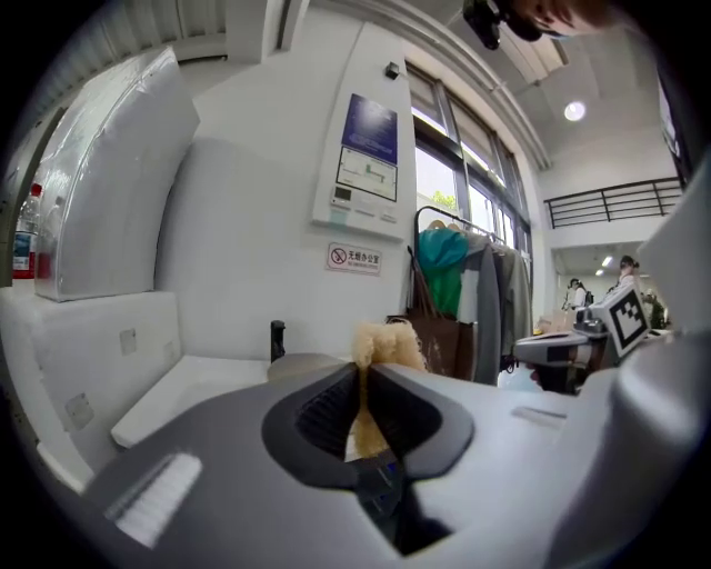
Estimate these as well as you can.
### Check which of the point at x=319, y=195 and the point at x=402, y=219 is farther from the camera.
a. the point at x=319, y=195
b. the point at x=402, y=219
b

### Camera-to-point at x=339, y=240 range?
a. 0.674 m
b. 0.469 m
a

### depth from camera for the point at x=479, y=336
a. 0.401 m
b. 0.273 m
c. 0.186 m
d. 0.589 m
d

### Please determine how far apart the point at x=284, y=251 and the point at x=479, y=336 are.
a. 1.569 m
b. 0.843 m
b

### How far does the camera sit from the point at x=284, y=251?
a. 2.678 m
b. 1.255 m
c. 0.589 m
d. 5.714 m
c

